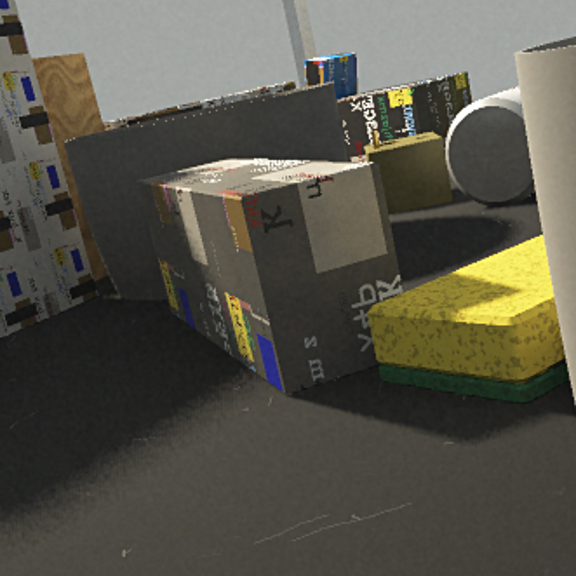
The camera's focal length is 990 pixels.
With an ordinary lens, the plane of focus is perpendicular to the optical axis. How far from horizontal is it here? 78°
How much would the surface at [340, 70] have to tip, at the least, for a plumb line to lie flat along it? 10°
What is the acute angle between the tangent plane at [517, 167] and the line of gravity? 0°
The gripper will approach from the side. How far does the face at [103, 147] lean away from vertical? 0°
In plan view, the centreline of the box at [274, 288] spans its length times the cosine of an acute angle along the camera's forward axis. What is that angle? 16°
